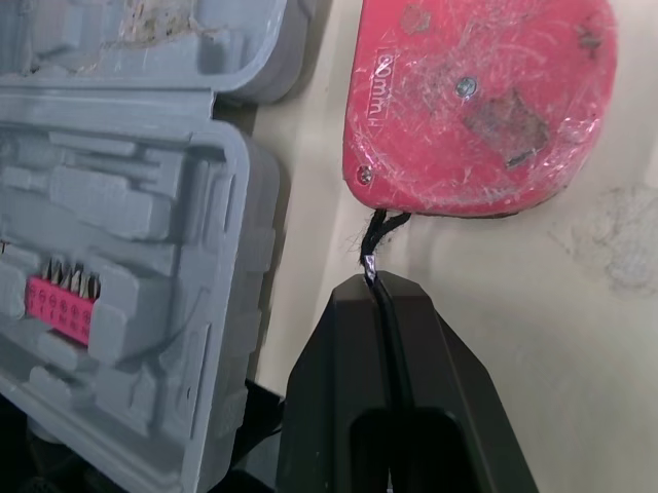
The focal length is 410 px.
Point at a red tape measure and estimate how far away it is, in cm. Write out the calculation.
Location: (483, 102)
Endpoints: (346, 108), (606, 108)
Size in pixels = 606 - 346 = 260 px
Real size ~ 5.4 cm
Distance from the camera = focal length * real size / size in pixels = 410 * 5.4 / 260 = 8.5 cm
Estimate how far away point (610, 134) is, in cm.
8.6
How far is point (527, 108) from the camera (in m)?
0.082
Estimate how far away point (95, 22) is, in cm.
17.1
